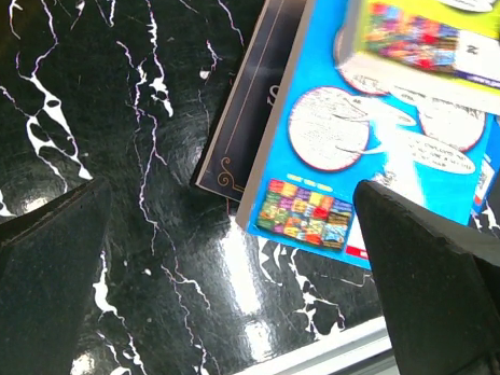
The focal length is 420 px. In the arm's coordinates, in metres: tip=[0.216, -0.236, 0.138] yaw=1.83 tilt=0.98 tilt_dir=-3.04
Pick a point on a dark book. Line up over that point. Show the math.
Dark book: at (226, 164)
Going straight down, the gripper lands at: (198, 187)
Gap right in the picture ≈ 0.017 m
Gap up in the picture ≈ 0.013 m
Picture right, in the arm's axes = (cos(yaw), sin(yaw)) = (cos(1.83), sin(1.83)) = (-0.256, 0.967)
Picture up, in the arm's axes = (-sin(yaw), cos(yaw)) = (-0.967, -0.256)
Move = gap right × picture right + gap up × picture up = 0.017 × (-0.256, 0.967) + 0.013 × (-0.967, -0.256) = (-0.017, 0.013) m
Target = tip + move = (0.216, -0.236) + (-0.017, 0.013) = (0.199, -0.223) m
Distance to move = √((-0.017)² + 0.013²) = 0.021 m
Lined up to begin with (within 0.02 m)? 0.021 ≥ 0.02, so no
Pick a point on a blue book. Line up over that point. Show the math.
Blue book: at (342, 128)
Going straight down, the gripper lands at: (198, 187)
Gap right in the picture ≈ 0.074 m
Gap up in the picture ≈ 0.033 m
Picture right, in the arm's axes = (cos(yaw), sin(yaw)) = (cos(1.83), sin(1.83)) = (-0.256, 0.967)
Picture up, in the arm's axes = (-sin(yaw), cos(yaw)) = (-0.967, -0.256)
Move = gap right × picture right + gap up × picture up = 0.074 × (-0.256, 0.967) + 0.033 × (-0.967, -0.256) = (-0.051, 0.063) m
Target = tip + move = (0.216, -0.236) + (-0.051, 0.063) = (0.165, -0.173) m
Distance to move = √((-0.051)² + 0.063²) = 0.081 m
Lined up to begin with (within 0.02 m)? 0.081 ≥ 0.02, so no
